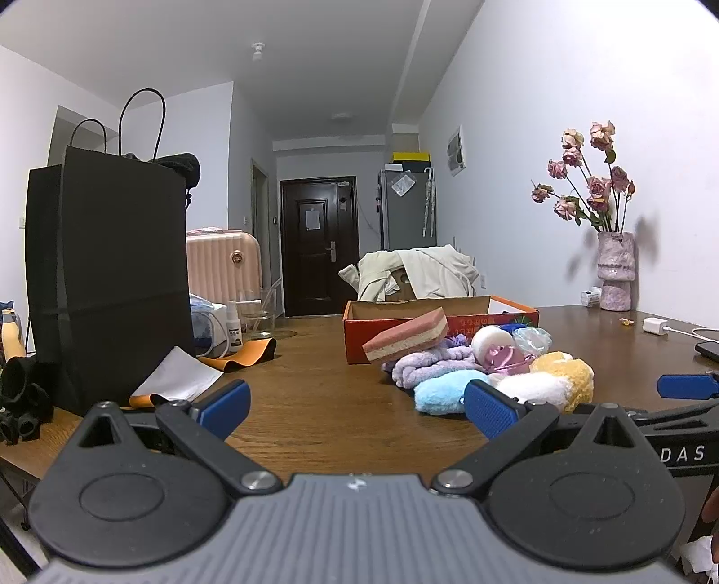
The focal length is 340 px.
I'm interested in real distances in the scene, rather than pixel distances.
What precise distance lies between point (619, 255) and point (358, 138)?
4.50m

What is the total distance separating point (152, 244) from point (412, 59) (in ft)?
9.34

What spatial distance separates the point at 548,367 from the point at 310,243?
4.89m

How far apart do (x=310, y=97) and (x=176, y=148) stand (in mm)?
1554

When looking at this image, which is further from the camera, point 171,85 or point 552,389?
point 171,85

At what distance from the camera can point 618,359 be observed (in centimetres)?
42.5

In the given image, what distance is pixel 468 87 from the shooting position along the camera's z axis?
1978 mm

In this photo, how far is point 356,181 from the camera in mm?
4924

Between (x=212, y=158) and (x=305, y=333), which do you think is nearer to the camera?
(x=305, y=333)

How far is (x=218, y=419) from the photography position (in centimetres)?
10.8

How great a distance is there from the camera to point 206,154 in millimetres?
2709

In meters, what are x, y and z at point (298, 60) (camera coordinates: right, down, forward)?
(-0.547, -2.154, 2.427)

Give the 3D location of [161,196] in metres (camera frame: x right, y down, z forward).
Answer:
(-0.299, -0.158, 0.429)

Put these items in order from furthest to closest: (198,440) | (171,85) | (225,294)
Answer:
(171,85) → (225,294) → (198,440)

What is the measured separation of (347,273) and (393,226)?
198.5 cm

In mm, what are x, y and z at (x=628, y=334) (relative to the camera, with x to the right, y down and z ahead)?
(584, 74, 551)

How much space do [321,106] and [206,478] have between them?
415.5 centimetres

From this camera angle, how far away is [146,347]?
400 millimetres

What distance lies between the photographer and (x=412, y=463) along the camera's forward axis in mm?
252

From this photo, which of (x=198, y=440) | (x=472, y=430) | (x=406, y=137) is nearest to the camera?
(x=198, y=440)

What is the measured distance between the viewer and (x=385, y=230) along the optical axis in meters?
3.35

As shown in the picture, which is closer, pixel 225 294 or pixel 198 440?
pixel 198 440

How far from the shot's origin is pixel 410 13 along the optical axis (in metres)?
1.76
